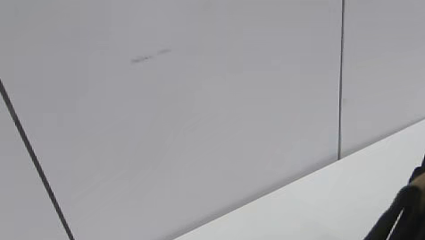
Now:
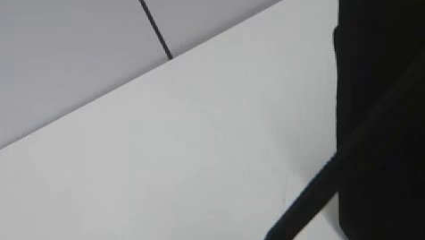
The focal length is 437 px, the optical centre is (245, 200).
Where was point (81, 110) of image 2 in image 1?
out of view
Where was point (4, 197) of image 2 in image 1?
out of view
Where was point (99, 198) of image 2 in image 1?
out of view
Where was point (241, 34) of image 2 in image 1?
out of view
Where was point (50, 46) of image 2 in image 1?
out of view
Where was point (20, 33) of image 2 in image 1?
out of view
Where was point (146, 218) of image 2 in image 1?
out of view
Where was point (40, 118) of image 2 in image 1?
out of view
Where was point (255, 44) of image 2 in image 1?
out of view
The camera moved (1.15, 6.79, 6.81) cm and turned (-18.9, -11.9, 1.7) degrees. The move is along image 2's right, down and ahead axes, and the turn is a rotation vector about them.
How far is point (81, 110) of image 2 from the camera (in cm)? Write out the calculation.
Match in image 1: out of view, so can't triangulate
Depth by eye ~ 48.2 cm
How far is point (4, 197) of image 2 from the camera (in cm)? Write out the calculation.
Match in image 1: out of view, so can't triangulate
Depth by eye ~ 44.8 cm
